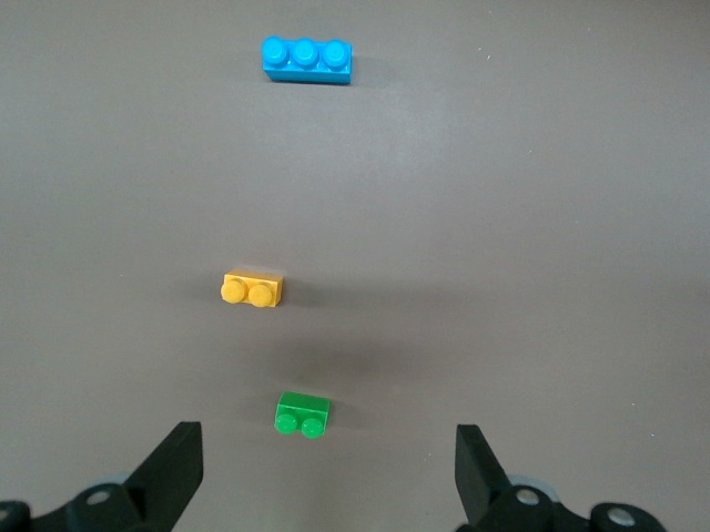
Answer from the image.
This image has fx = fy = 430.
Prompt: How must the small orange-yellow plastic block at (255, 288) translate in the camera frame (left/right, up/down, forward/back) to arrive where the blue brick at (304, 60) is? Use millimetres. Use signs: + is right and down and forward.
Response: +60, -239, -44

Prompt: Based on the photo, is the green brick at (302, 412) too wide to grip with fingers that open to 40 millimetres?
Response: Yep.

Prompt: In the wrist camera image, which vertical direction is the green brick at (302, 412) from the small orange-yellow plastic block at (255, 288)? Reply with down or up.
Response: down

